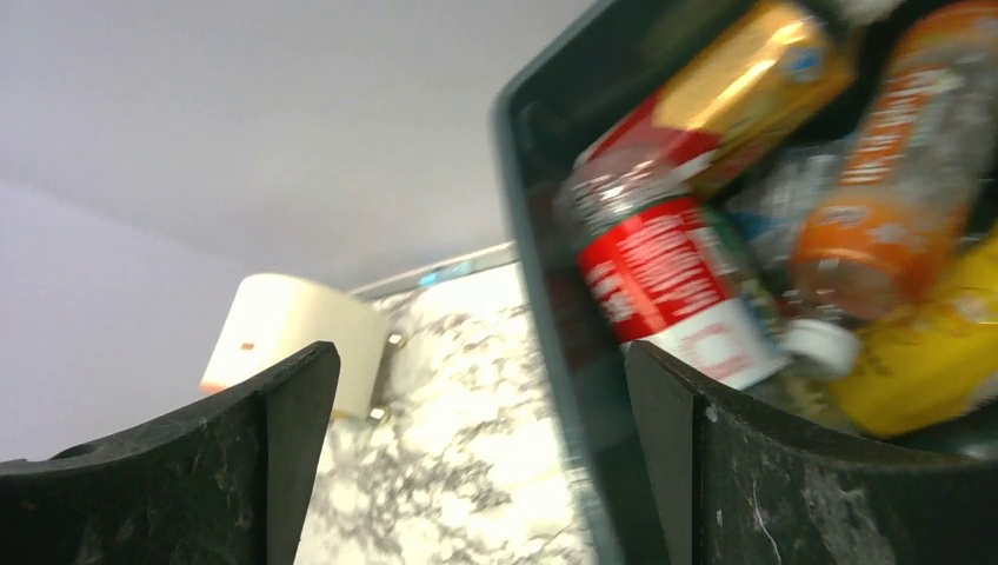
If the gripper moved sideways into the yellow bottle located at x=923, y=377, which side of the gripper, right or left, would trail behind the contact, as the camera sees it?
left
When the yellow bottle located at x=923, y=377 is dragged toward the photo's centre, which side of it trails, left or right?
right
